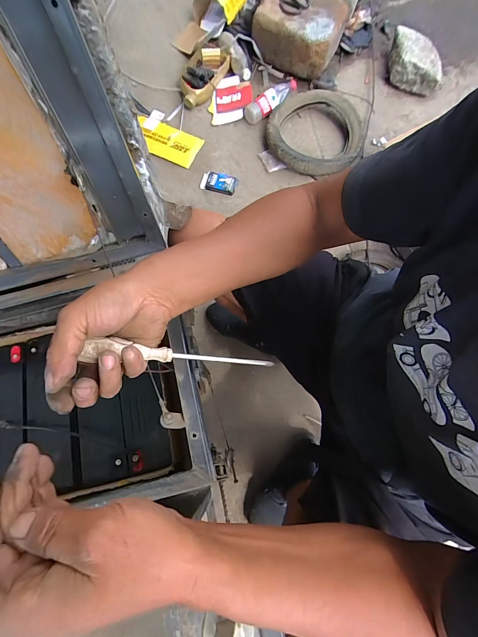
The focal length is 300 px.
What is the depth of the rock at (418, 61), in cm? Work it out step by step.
Edge pixels: (414, 29), (414, 95)
Real span: about 23.8 cm
Span in the image = 95 - 29 = 66 px
Depth = focal length * real span / span in the image = 300 * 23.8 / 66 = 108.2 cm
